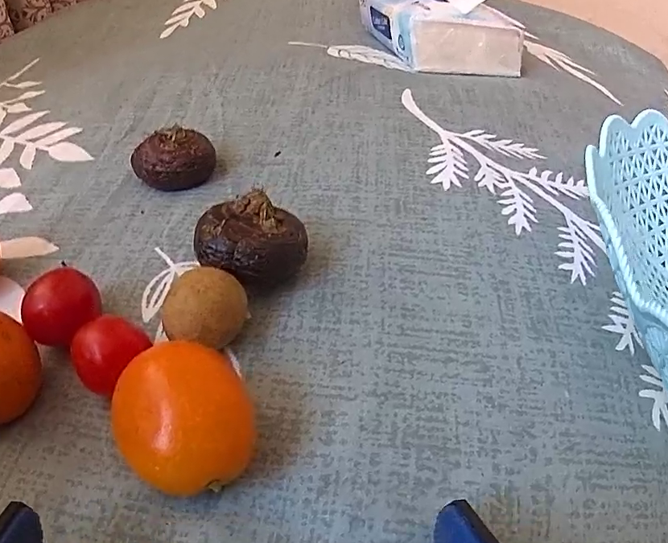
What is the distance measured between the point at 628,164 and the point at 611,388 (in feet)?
0.320

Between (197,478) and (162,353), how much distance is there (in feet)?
0.106

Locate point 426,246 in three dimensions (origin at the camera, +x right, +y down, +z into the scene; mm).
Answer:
(37, -11, 196)

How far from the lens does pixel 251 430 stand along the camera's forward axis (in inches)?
4.48

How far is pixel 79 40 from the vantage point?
43.8 centimetres

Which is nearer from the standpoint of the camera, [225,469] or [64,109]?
[225,469]

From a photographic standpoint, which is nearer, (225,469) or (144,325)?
(225,469)

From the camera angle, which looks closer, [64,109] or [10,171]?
[10,171]

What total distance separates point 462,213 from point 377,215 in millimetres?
38

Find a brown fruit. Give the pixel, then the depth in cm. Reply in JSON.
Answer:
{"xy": [204, 307], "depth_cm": 14.3}

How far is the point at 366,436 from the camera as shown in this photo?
13.3cm

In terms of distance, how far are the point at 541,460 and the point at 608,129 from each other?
0.134 metres

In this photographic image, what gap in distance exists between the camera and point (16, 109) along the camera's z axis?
1.022 feet

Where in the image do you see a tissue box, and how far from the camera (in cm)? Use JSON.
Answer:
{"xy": [441, 30], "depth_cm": 31.5}

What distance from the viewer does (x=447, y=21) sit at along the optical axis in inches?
12.22

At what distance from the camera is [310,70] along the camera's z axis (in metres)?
0.324

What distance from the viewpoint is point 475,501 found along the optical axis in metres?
0.120

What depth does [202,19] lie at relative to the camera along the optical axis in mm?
436

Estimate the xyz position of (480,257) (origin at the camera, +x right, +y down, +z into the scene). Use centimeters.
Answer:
(5.9, -0.7, 19.3)
